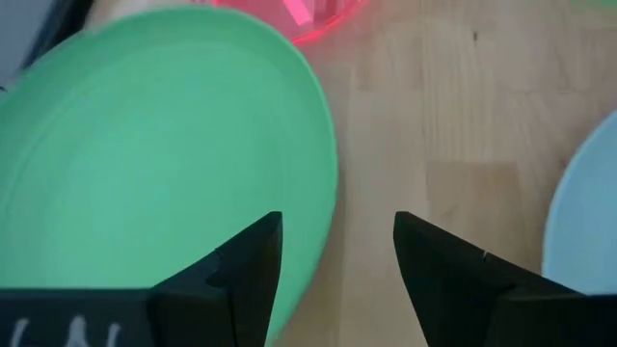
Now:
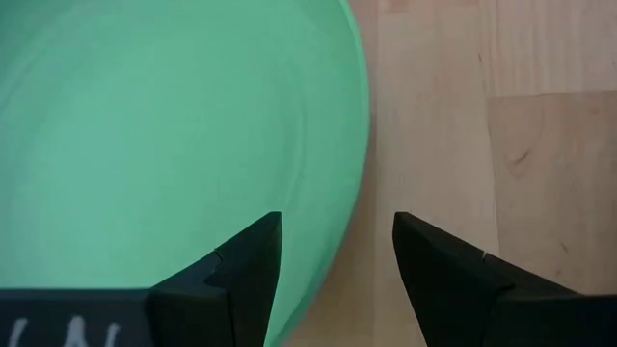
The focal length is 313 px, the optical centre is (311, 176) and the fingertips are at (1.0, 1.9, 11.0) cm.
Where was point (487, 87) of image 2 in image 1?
[427, 152]
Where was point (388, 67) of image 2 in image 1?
[356, 133]
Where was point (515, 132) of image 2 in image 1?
[446, 190]
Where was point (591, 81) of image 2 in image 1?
[498, 155]
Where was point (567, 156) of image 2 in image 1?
[481, 212]
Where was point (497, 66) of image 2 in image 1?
[435, 138]
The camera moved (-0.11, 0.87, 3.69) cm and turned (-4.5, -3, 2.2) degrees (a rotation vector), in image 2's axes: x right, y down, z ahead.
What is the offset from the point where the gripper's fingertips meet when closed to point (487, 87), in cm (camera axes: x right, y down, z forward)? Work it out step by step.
Same point in image 1: (427, 152)
Lens distortion: small
Without the rotation = (427, 152) rotated by (4.5, 3, -2.2) degrees = (446, 121)
Parallax in x = 446 - 487 = -41 px
Pixels from centre = 446 - 311 = 135 px
Depth = (focal length * move right - pixels from centre * move ahead) / parallax = (313 * (-0.11) - 135 * 3.69) / (-41) = (-34.43 - 498.15) / (-41) = -532.58 / (-41) = 13.0 cm
Right of the camera = (x - centre x) * depth / focal length = (487 - 311) * 13.0 / 313 = 7.3 cm
Down from the camera = (y - centre y) * depth / focal length = (87 - 176) * 13.0 / 313 = -3.7 cm
Offset = (right, down, depth) - fingertips = (7.3, -3.7, 13.0) - (1.0, 1.9, 11.0) = (6.3, -5.6, 2.0) cm
Between the fingers? no
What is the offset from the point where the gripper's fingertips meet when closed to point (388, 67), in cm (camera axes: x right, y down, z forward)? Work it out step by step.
Same point in image 1: (356, 133)
Lens distortion: small
Without the rotation = (356, 133) rotated by (4.5, 3, -2.2) degrees = (371, 105)
Parallax in y = 105 - 67 = 38 px
Pixels from centre = 105 - 176 = -71 px
Depth = (focal length * move down - pixels from centre * move ahead) / parallax = (313 * 0.87 - (-71) * 3.69) / 38 = (272.31 - (-261.99)) / 38 = 534.3 / 38 = 14.1 cm
Right of the camera = (x - centre x) * depth / focal length = (388 - 311) * 14.1 / 313 = 3.5 cm
Down from the camera = (y - centre y) * depth / focal length = (67 - 176) * 14.1 / 313 = -4.9 cm
Offset = (right, down, depth) - fingertips = (3.5, -4.9, 14.1) - (1.0, 1.9, 11.0) = (2.5, -6.8, 3.1) cm
Between the fingers? no
